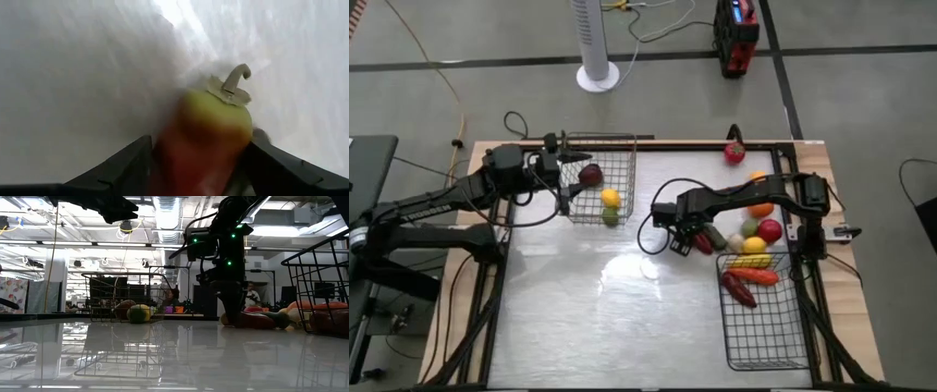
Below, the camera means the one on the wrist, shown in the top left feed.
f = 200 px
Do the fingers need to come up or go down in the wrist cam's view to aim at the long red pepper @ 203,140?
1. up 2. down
1
